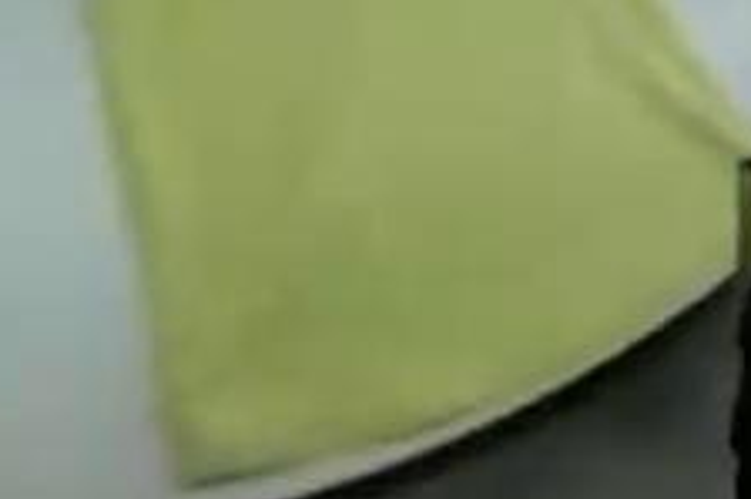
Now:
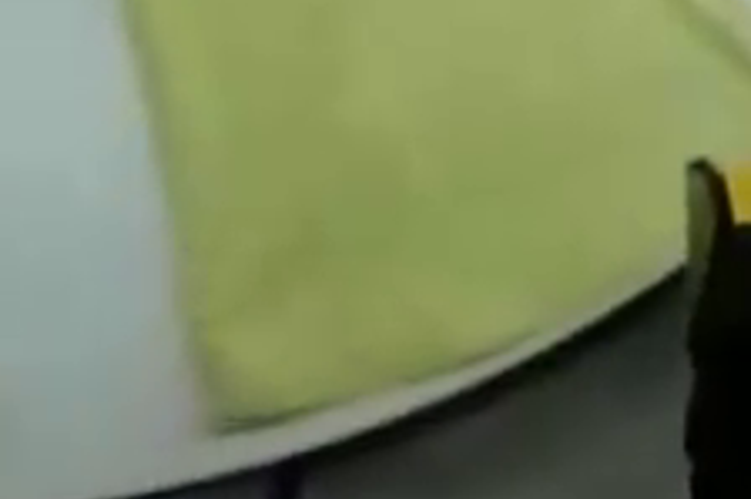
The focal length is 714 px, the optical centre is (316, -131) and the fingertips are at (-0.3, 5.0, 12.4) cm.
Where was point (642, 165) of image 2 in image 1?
[616, 244]
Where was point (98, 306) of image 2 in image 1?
[74, 365]
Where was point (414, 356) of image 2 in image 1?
[382, 421]
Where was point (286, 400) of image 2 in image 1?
[256, 457]
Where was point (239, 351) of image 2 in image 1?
[210, 412]
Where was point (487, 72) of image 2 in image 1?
[455, 159]
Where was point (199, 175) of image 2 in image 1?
[172, 254]
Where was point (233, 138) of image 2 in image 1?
[207, 221]
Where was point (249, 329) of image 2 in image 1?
[221, 393]
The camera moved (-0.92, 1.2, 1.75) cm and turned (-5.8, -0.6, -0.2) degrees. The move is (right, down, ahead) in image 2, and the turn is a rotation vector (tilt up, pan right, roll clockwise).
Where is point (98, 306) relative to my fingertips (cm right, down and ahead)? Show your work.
In image 1: (74, 365)
Lens distortion: too large to triangulate
Depth by eye ≈ 16.3 cm
Right of the camera ≈ -6.0 cm
Down from the camera ≈ 12.1 cm
Offset = (right, down, depth) − fingertips = (-6.0, 12.1, 16.3) − (-0.3, 5.0, 12.4) = (-5.7, 7.1, 3.9) cm
Is that point where the fingertips would close? no
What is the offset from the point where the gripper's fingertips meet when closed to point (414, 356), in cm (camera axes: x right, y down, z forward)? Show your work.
In image 1: (382, 421)
Lens distortion: too large to triangulate
Depth by eye ≈ 18.3 cm
Right of the camera ≈ 3.0 cm
Down from the camera ≈ 15.2 cm
Offset = (right, down, depth) − fingertips = (3.0, 15.2, 18.3) − (-0.3, 5.0, 12.4) = (3.3, 10.2, 5.9) cm
Is that point where the fingertips would close? no
